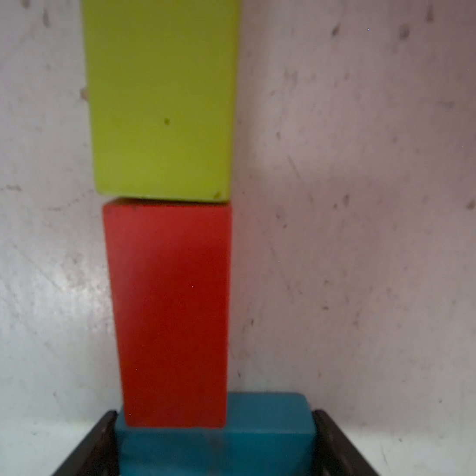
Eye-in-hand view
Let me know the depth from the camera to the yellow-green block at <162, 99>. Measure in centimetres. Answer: 6.1 centimetres
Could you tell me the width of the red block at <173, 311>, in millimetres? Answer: 30 millimetres
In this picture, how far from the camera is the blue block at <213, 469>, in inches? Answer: 3.5 inches
